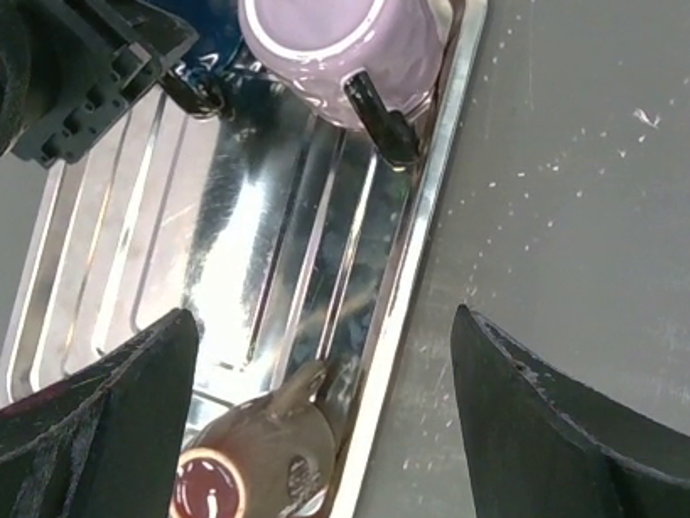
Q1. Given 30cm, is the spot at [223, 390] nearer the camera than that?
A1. No.

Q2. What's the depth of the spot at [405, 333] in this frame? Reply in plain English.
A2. Measured from the camera, the spot at [405, 333] is 36.3cm away.

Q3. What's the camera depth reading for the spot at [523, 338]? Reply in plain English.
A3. The spot at [523, 338] is at a depth of 34.4cm.

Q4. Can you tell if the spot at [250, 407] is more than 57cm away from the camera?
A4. No.

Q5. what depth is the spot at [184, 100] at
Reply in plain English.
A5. The camera is separated from the spot at [184, 100] by 37.3cm.

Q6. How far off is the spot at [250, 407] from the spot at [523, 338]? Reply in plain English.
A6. The spot at [250, 407] lies at a distance from the spot at [523, 338] of about 14.6cm.

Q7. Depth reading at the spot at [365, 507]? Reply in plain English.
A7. The spot at [365, 507] sits 36.6cm from the camera.

